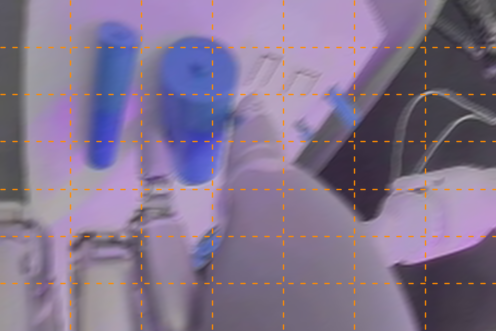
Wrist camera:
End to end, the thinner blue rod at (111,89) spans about forty-nine millimetres.
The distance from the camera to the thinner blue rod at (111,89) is eighty-five millimetres.
